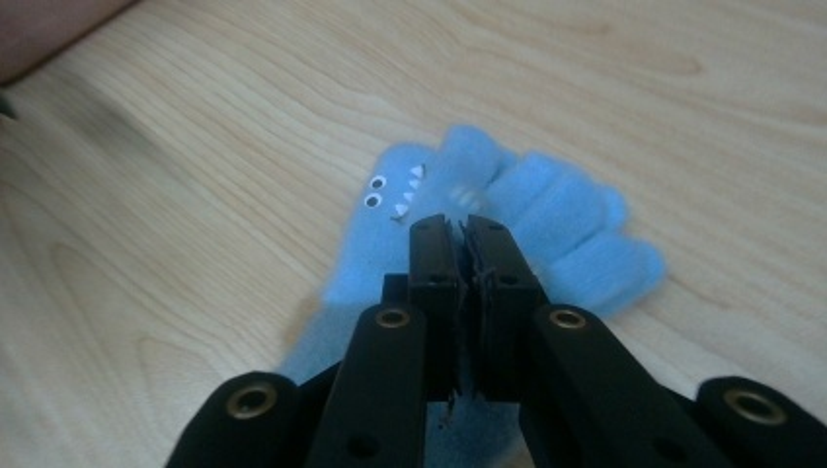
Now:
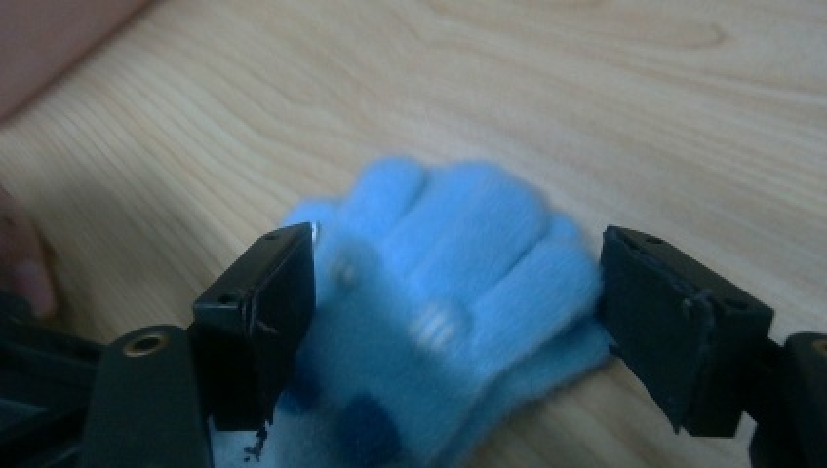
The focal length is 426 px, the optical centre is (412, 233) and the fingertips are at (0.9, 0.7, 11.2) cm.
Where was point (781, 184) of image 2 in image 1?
[746, 177]
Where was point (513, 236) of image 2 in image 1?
[584, 224]
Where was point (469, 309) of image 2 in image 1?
[548, 269]
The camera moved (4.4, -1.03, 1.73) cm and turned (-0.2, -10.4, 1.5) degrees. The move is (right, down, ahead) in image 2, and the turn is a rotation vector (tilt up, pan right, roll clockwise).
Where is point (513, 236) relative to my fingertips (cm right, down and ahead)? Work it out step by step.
In image 1: (584, 224)
Lens distortion: small
Corrected for the turn = (584, 224) rotated by (0.2, 10.4, -1.5) degrees = (682, 216)
Shift in x = 682 - 513 = 169 px
Pixels from centre = 682 - 412 = 270 px
Depth = (focal length * move right - pixels from centre * move ahead) / shift = (426 * 4.4 - 270 * 1.73) / 169 = (1874.4 - 467.1) / 169 = 1407.3 / 169 = 8.3 cm
Right of the camera = (x - centre x) * depth / focal length = (513 - 412) * 8.3 / 426 = 2.0 cm
Down from the camera = (y - centre y) * depth / focal length = (236 - 233) * 8.3 / 426 = 0.1 cm
From the fingertips = (right, down, depth) - fingertips = (2.0, 0.1, 8.3) - (0.9, 0.7, 11.2) = (1.1, -0.6, -2.9) cm
Between the fingers? maybe
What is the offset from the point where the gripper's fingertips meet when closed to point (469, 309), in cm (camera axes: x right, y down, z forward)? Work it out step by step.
In image 1: (548, 269)
Lens distortion: small
Corrected for the turn = (548, 269) rotated by (0.2, 10.4, -1.5) degrees = (640, 265)
Shift in x = 640 - 469 = 171 px
Pixels from centre = 640 - 412 = 228 px
Depth = (focal length * move right - pixels from centre * move ahead) / shift = (426 * 4.4 - 228 * 1.73) / 171 = (1874.4 - 394.44) / 171 = 1479.96 / 171 = 8.7 cm
Right of the camera = (x - centre x) * depth / focal length = (469 - 412) * 8.7 / 426 = 1.2 cm
Down from the camera = (y - centre y) * depth / focal length = (309 - 233) * 8.7 / 426 = 1.6 cm
From the fingertips = (right, down, depth) - fingertips = (1.2, 1.6, 8.7) - (0.9, 0.7, 11.2) = (0.3, 0.9, -2.5) cm
Between the fingers? maybe
